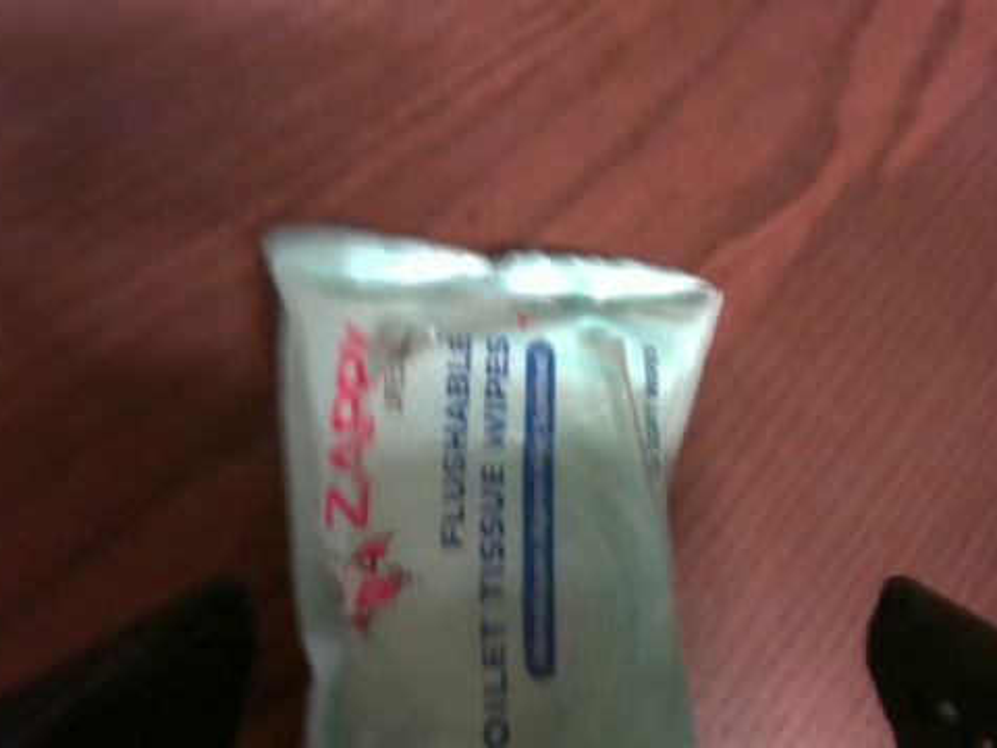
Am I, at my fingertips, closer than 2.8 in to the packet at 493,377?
yes
